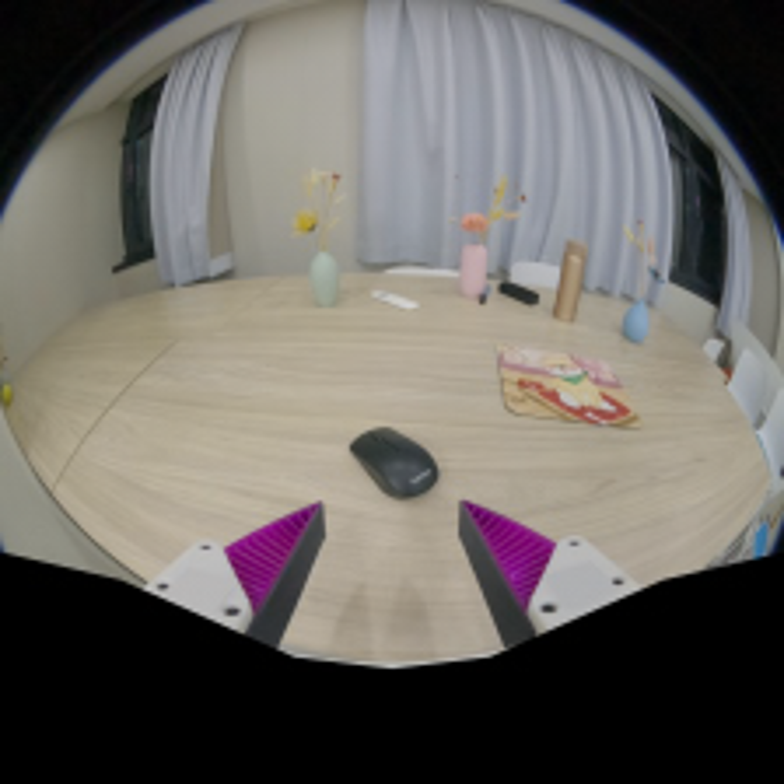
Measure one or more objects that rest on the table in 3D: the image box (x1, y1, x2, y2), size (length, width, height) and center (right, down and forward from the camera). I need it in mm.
1. black computer mouse: [350, 427, 438, 497]; [89, 56, 32]; [2, 77, 318] mm

